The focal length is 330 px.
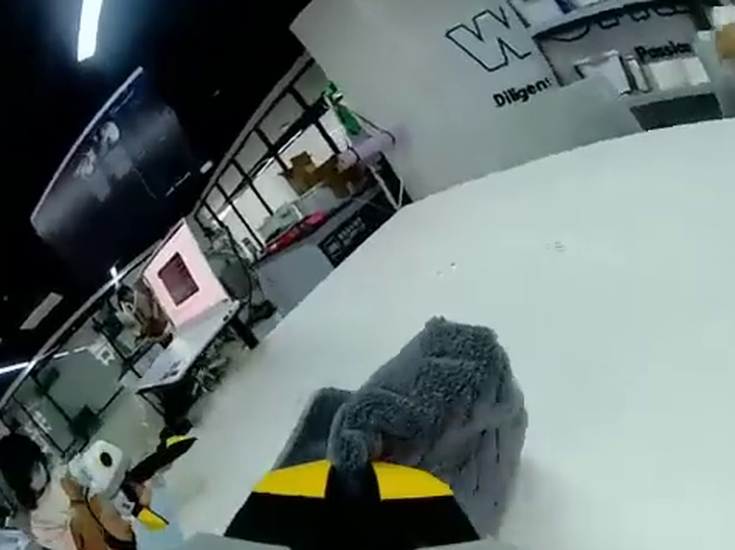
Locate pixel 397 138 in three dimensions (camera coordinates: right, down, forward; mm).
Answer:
(275, -1217, 2719)

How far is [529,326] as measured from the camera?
338mm

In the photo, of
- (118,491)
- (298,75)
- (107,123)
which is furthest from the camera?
(298,75)

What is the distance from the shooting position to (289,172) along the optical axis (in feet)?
9.66

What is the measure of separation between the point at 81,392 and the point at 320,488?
21.490 feet

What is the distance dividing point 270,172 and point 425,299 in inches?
186.73

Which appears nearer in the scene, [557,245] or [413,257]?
[557,245]

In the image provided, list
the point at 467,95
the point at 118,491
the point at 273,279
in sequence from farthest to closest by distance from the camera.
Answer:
the point at 273,279 → the point at 467,95 → the point at 118,491

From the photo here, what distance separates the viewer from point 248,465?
381 millimetres

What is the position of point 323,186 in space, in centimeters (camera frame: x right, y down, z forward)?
(-39.5, -81.2, 289.0)

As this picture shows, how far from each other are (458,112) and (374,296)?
2308 mm

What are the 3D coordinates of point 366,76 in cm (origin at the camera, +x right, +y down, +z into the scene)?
(1.2, -174.0, 247.1)

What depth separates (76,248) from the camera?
2.114ft

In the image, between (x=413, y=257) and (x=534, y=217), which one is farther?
(x=413, y=257)

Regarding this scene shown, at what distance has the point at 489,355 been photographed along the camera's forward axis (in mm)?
122

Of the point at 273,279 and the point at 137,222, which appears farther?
the point at 273,279

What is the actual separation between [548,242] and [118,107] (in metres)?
0.94

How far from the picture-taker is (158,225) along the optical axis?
0.69 meters

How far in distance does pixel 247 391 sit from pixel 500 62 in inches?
103.30

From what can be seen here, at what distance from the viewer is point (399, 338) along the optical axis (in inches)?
18.66

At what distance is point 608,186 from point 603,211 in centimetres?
11.1

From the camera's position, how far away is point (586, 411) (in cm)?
20.6

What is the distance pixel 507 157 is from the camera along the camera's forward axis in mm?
2384
